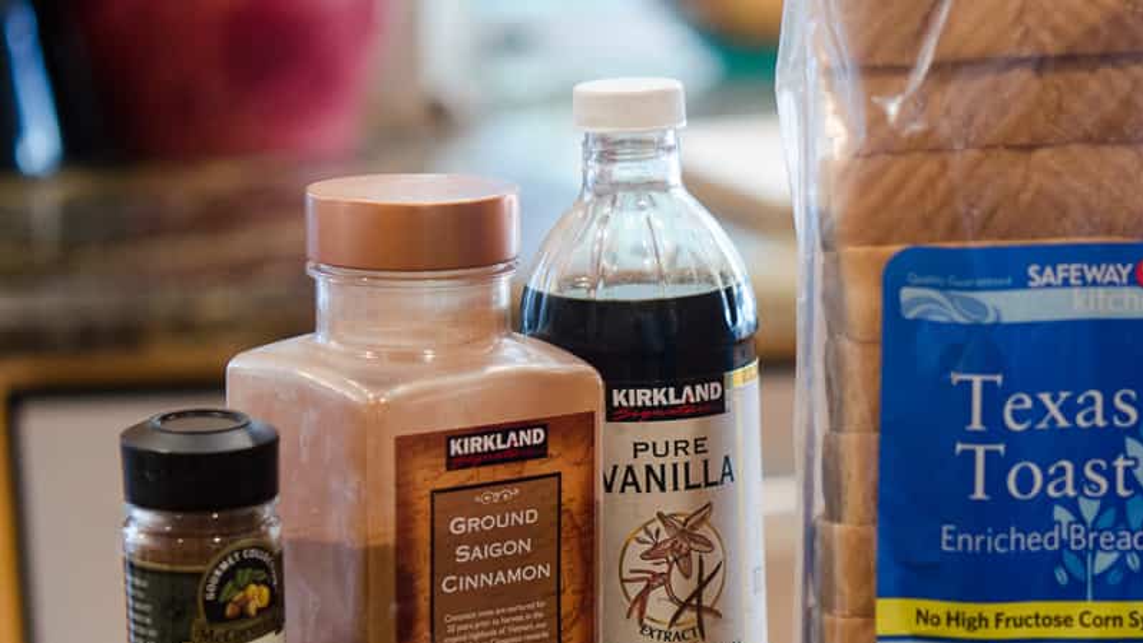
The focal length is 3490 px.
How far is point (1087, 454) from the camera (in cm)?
90.6
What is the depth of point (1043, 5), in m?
0.892
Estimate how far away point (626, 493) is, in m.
0.973
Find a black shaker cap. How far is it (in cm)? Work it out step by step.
Pixel: (199, 461)
Edges: (121, 461), (278, 460)
Size in pixels = sqrt((278 - 121)^2 + (461 - 460)^2) = 157 px
Physical size ≈ 4.0 cm
Depth = focal length * physical size / size in pixels = 3490 * 4.0 / 157 = 88.9 cm
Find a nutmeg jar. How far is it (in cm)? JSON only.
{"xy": [206, 636], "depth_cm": 88.8}
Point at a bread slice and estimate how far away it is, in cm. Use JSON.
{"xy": [868, 374], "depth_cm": 90.8}
